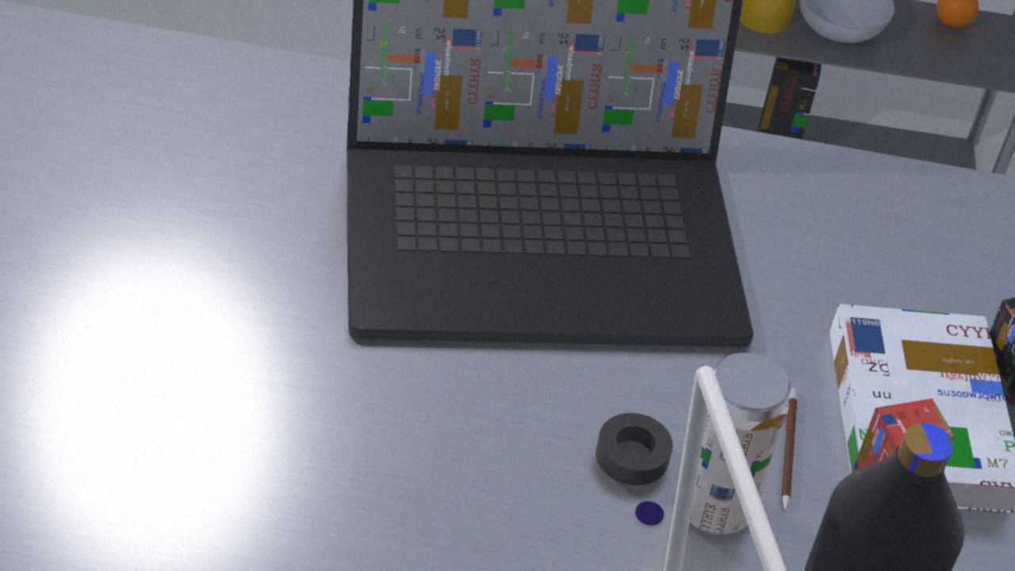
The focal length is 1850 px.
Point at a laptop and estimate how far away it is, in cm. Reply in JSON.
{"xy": [541, 173], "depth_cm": 172.2}
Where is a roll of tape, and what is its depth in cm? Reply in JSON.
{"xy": [628, 463], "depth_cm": 147.7}
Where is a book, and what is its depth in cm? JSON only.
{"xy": [940, 371], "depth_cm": 156.6}
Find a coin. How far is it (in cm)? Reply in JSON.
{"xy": [649, 513], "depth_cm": 146.5}
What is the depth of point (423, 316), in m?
1.577
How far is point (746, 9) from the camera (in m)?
2.851
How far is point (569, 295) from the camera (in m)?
1.614
